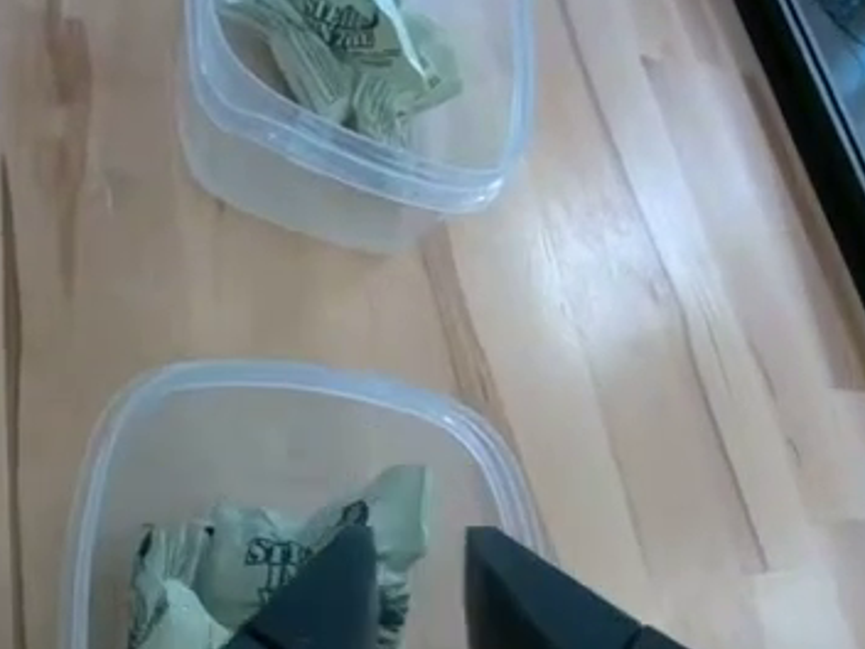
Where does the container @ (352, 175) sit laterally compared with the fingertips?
Looks like 1.3 centimeters to the left.
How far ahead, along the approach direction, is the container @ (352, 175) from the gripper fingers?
10.4 centimeters in the pointing direction.
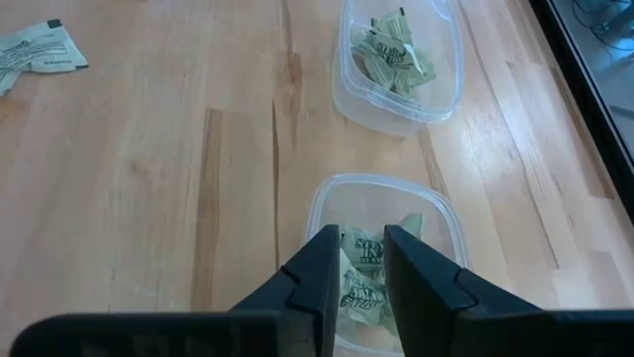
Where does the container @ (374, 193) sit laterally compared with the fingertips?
Looks like 1.0 centimeters to the right.
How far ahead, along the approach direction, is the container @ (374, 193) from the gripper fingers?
7.2 centimeters in the pointing direction.
